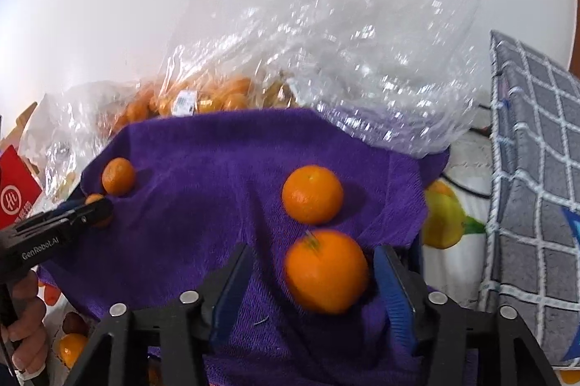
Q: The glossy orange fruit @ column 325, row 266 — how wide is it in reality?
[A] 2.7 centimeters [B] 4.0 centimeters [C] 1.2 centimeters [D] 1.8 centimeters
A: [B]
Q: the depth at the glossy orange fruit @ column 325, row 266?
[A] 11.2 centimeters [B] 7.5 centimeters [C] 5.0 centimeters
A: [A]
